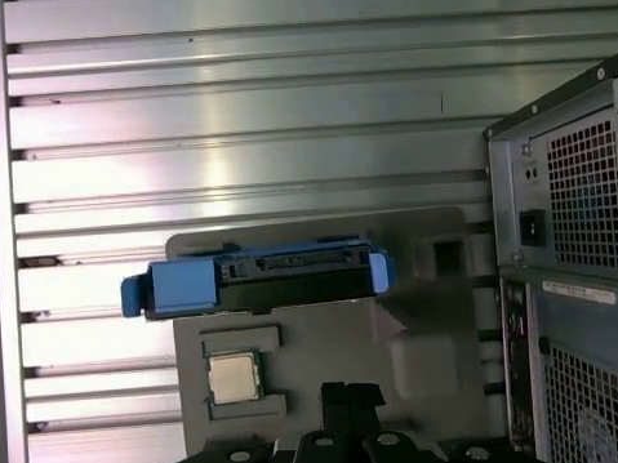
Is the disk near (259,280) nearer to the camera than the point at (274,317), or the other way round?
The disk near (259,280) is closest.
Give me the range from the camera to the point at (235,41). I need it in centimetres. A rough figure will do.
Approximately 38 cm.
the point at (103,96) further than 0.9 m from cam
No.
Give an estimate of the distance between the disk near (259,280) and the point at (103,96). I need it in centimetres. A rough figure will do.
24 cm or so.
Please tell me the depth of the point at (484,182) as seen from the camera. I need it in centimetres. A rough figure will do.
Depth: 38 cm.
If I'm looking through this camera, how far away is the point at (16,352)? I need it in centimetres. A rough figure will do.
It's 38 cm away.
